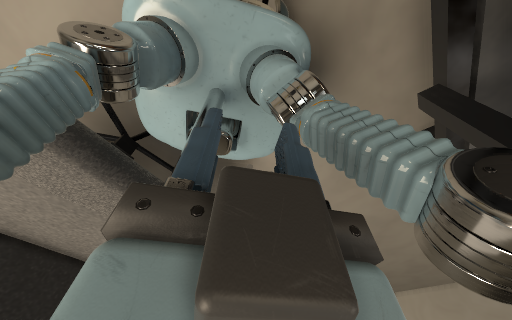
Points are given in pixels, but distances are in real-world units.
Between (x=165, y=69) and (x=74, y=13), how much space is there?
0.86 m

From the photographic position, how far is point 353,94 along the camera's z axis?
3.653 ft

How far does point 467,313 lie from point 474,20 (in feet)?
14.88

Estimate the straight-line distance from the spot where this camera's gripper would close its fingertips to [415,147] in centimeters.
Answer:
18.0

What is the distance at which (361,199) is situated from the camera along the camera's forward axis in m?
1.75

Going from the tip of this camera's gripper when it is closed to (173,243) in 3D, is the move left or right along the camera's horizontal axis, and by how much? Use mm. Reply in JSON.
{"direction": "left", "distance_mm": 21}

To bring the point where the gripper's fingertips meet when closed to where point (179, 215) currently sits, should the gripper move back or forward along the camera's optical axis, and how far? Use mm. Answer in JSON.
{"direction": "back", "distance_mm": 92}

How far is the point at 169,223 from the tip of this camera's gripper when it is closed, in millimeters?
107

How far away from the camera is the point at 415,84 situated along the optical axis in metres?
1.08

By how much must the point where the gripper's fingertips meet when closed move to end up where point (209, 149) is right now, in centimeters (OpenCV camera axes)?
(-2.2, 1.8, -4.9)

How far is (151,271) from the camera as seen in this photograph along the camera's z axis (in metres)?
0.05

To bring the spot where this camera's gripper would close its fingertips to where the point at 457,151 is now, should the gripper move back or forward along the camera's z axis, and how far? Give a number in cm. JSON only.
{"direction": "forward", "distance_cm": 2.6}

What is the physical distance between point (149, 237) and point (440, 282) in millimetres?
4855

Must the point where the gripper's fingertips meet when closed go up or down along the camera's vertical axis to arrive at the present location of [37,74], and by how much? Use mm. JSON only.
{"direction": "up", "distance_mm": 78}

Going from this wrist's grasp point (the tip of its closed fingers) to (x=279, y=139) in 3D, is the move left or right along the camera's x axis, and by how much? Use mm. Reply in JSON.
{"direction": "right", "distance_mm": 23}

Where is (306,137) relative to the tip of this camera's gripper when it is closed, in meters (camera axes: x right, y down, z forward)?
(0.093, -0.016, 0.182)

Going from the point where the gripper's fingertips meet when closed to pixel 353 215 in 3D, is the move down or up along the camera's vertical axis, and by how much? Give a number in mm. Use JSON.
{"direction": "down", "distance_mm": 48}

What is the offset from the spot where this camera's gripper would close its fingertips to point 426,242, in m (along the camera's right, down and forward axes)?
(0.165, 0.102, 0.025)

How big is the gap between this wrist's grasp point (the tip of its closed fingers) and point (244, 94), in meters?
0.47

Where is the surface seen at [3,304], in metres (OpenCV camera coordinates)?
(-1.017, 0.582, 0.774)
